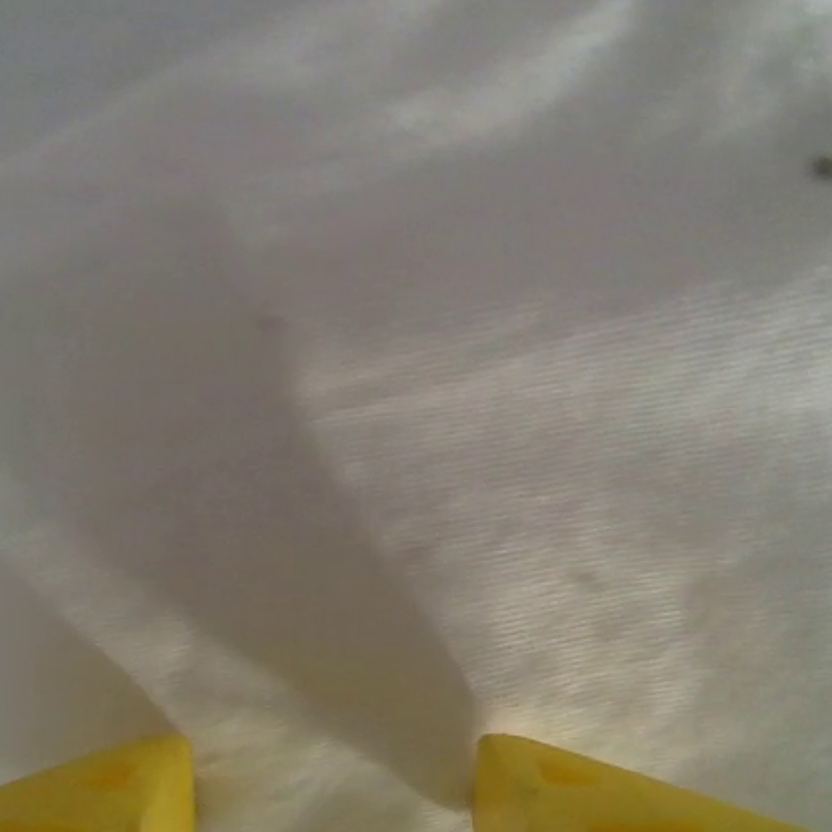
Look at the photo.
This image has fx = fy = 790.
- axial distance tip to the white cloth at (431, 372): 1.4 centimeters
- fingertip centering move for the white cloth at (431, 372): right: 1.0 centimeters / up: 4.5 centimeters
